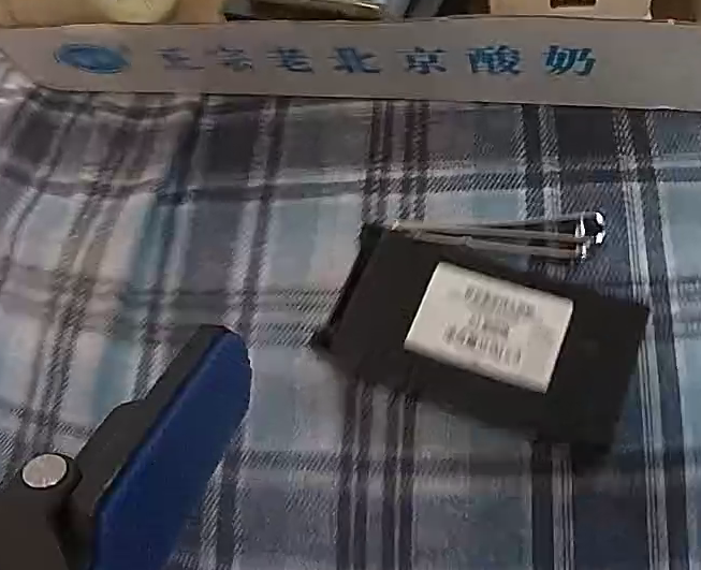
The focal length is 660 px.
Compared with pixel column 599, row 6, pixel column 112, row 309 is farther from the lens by 1.2 in.
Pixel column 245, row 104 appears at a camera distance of 7.8 in.
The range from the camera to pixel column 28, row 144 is 8.5 in.
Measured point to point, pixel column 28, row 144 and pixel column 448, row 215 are 6.1 in apart.
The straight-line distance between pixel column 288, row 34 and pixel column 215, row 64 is 1.3 in.
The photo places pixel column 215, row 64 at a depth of 7.1 in.
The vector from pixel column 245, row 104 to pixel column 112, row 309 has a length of 2.9 in.
